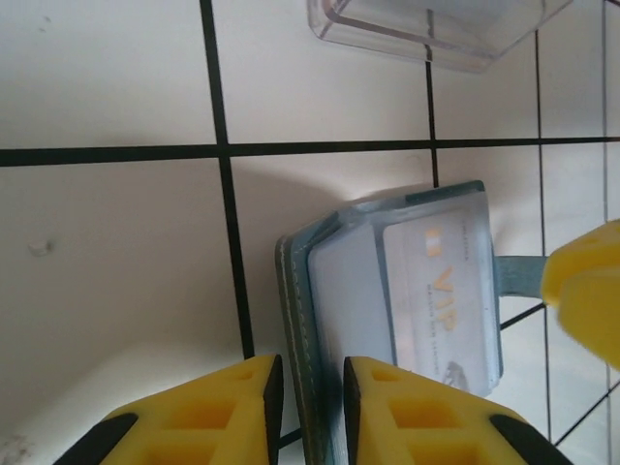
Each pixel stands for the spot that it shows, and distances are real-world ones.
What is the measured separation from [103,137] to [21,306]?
0.149 ft

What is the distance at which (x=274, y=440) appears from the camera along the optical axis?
0.088 metres

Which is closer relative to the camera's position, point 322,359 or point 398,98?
point 322,359

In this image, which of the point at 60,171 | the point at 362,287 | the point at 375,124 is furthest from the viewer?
the point at 375,124

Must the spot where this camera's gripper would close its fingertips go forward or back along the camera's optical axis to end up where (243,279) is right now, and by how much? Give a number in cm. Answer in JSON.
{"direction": "forward", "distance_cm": 2.8}

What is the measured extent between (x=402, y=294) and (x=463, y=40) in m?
0.117

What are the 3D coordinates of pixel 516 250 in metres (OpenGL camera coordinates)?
(0.118, -0.009, -0.215)

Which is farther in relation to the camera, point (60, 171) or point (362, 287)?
point (362, 287)

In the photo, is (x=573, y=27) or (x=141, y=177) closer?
(x=141, y=177)

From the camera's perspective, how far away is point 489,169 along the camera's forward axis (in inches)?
7.74

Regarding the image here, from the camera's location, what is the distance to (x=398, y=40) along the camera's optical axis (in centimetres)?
15.3

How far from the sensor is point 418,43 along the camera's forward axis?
159 millimetres

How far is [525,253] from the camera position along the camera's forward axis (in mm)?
221

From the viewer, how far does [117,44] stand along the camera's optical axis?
0.098m

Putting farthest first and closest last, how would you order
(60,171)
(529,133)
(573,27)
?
(573,27) → (529,133) → (60,171)

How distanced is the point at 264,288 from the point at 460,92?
13.3 centimetres

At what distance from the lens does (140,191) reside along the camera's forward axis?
0.338 feet

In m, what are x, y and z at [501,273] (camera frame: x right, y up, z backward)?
(0.095, -0.019, -0.187)

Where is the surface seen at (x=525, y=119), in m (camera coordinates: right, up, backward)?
(0.123, 0.065, -0.215)

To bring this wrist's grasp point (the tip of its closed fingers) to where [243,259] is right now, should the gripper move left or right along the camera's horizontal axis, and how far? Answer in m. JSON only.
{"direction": "left", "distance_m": 0.022}

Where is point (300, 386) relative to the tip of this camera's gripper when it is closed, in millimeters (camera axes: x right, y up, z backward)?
(-3, -8, -12)

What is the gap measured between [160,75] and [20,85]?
0.032 meters

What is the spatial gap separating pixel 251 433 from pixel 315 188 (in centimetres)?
9.0

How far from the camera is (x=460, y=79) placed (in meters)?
0.180

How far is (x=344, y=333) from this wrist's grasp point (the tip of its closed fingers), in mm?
20

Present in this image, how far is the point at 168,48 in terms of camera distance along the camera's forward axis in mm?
106

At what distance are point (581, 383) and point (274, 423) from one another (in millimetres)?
284
